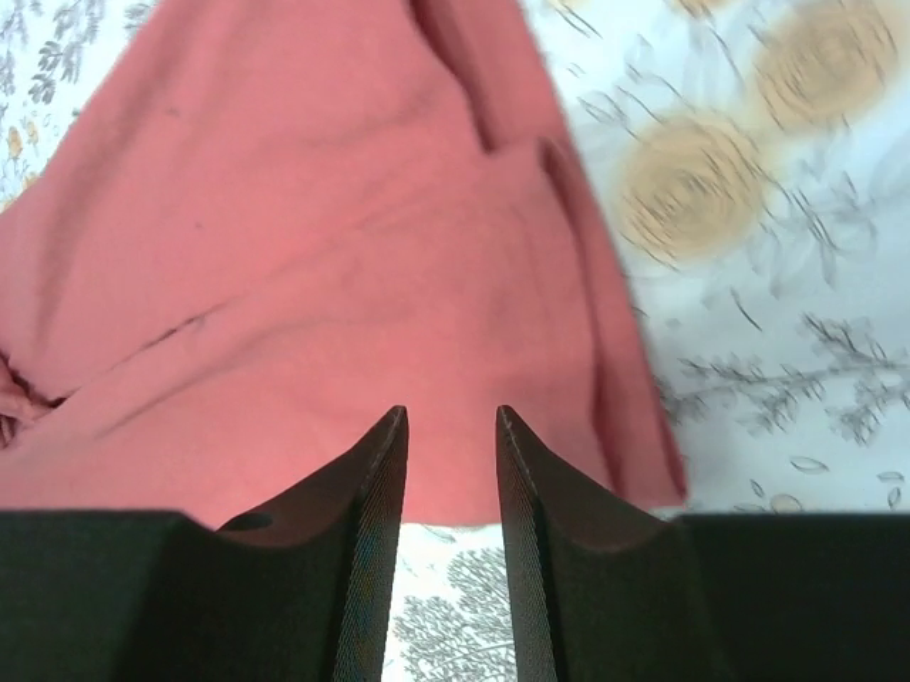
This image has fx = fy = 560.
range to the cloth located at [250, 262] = 24.9 cm
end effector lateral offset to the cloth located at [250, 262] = Left 9.1 cm
